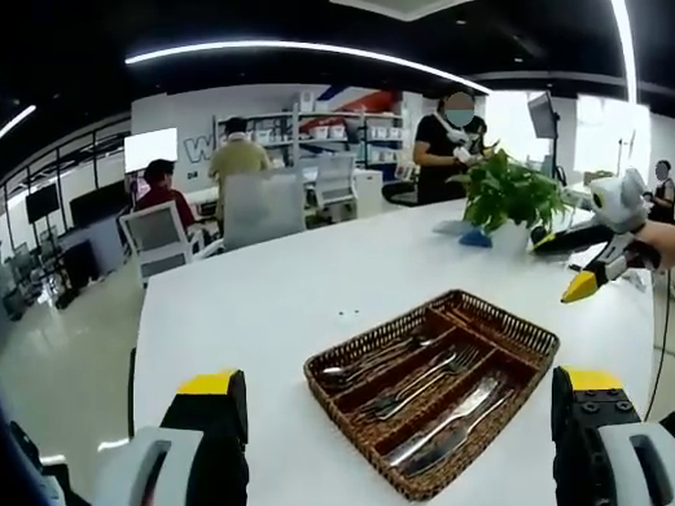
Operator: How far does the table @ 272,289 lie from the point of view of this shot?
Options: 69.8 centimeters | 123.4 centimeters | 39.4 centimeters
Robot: 69.8 centimeters
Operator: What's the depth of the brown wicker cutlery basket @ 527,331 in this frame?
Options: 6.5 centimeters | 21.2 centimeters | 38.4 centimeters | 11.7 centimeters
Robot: 38.4 centimeters
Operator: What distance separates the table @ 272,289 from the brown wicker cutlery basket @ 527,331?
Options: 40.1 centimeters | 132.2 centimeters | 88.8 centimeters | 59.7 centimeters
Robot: 59.7 centimeters
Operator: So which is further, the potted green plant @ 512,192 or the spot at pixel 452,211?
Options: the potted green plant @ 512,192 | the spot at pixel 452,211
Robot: the spot at pixel 452,211
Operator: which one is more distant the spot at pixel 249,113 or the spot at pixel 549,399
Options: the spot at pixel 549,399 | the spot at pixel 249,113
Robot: the spot at pixel 249,113
